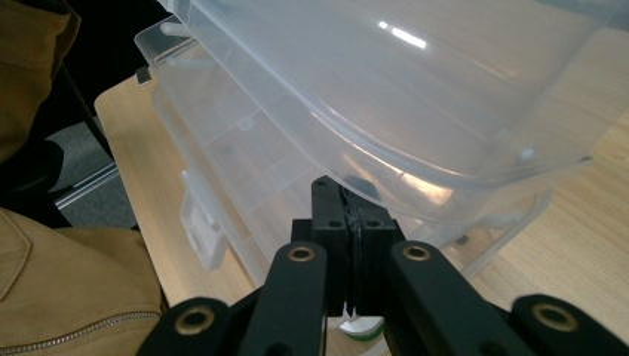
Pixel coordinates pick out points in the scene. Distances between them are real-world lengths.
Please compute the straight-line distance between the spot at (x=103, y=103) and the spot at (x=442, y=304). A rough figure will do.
About 60 centimetres.
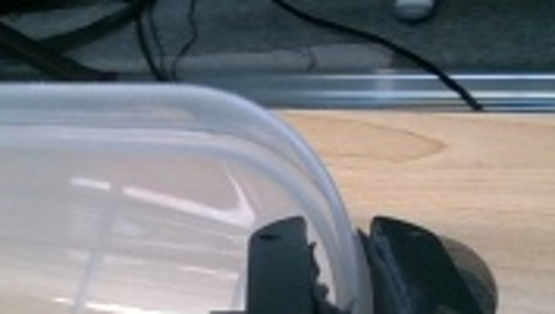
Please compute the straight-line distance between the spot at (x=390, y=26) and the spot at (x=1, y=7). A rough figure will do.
About 86 centimetres.
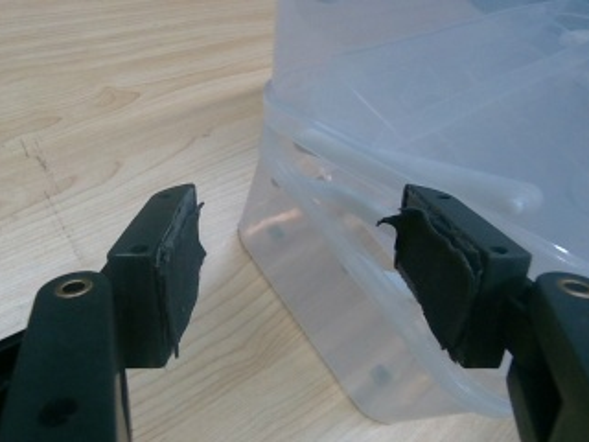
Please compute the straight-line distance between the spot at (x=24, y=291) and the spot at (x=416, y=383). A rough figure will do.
About 22 centimetres.
